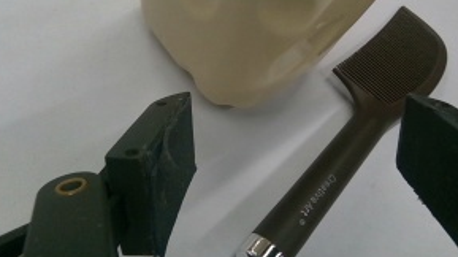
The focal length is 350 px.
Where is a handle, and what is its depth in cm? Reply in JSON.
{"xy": [274, 243], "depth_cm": 13.0}
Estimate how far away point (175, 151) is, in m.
0.089
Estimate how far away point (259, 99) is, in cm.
15.8
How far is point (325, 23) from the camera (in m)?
0.121
